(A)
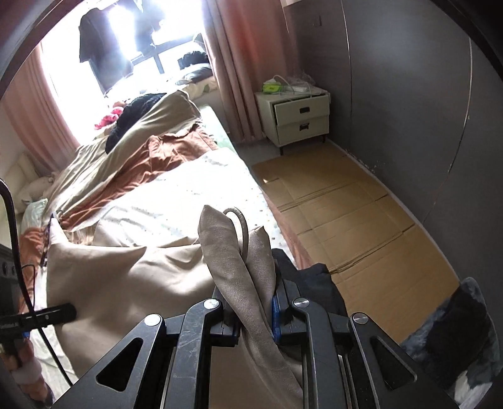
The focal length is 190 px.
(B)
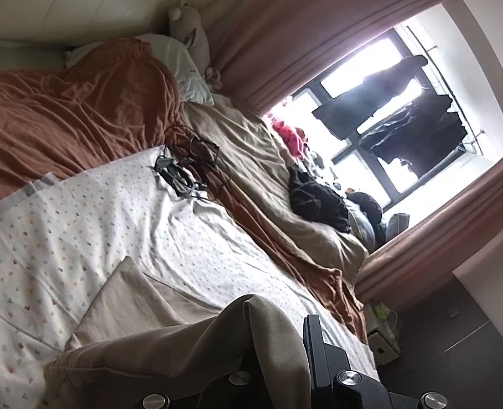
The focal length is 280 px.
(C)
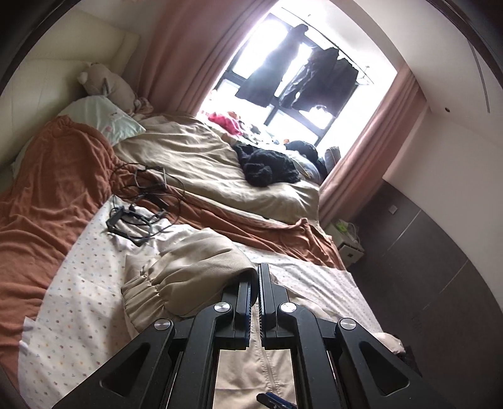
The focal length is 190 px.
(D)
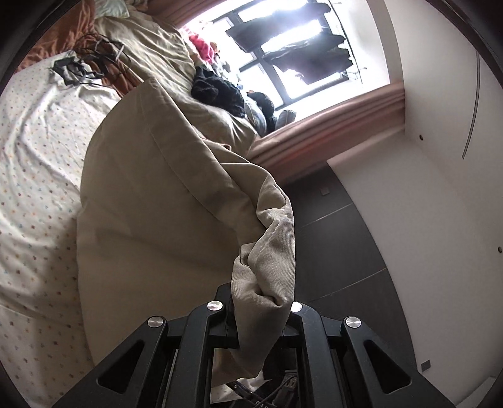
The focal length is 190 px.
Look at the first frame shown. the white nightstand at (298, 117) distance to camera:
1.130m.
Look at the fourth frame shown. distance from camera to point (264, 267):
0.075m.
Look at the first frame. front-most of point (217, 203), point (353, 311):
Point (217, 203).
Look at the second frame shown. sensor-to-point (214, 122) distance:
1.236m.
